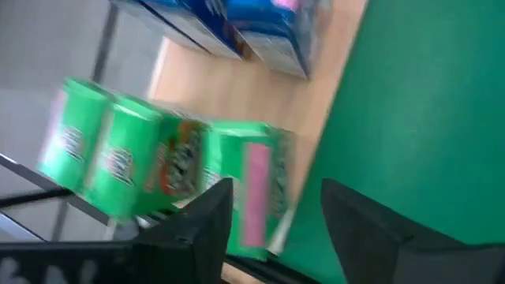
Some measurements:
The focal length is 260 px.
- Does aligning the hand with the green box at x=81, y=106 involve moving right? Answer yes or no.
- No.
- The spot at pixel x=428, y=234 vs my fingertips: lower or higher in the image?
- The spot at pixel x=428, y=234 is lower in the image.
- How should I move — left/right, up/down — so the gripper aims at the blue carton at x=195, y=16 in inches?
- Centering the claw on the blue carton at x=195, y=16 means moving it 1.9 in to the left and 3.0 in up.
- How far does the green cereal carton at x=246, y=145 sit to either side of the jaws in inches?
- The sideways correction needed to align the end effector with the green cereal carton at x=246, y=145 is 0.6 in to the left.
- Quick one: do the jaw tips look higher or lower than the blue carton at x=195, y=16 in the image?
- In the image, the jaw tips appear lower than the blue carton at x=195, y=16.
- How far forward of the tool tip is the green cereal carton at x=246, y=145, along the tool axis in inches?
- The forward offset of the green cereal carton at x=246, y=145 from the gripper's fingertips along the gripper's pointing direction is 1.2 in.
